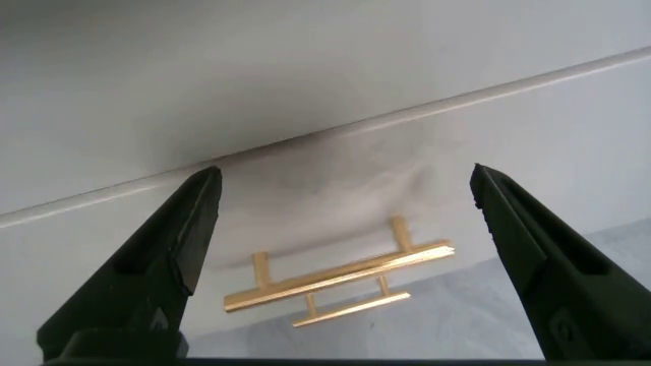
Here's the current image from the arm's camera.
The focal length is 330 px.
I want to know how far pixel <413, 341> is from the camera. 59 centimetres, roughly.
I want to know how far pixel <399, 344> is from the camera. 59 centimetres, roughly.
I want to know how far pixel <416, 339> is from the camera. 59 centimetres, roughly.
